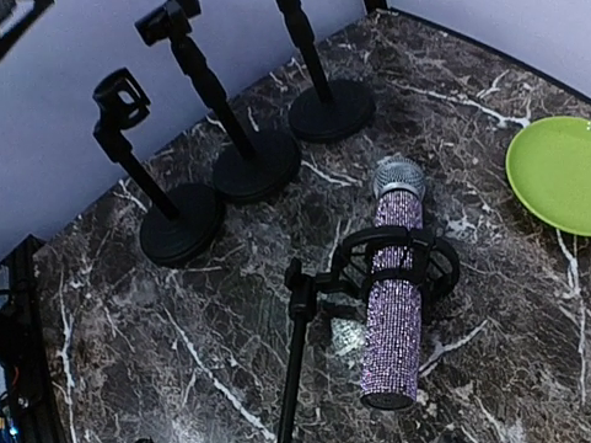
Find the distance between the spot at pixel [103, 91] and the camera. 335 millimetres, roughly.
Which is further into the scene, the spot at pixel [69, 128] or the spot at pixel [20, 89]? That would be the spot at pixel [69, 128].
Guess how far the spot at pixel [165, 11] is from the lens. The camera is 332 millimetres from the spot at pixel [165, 11].
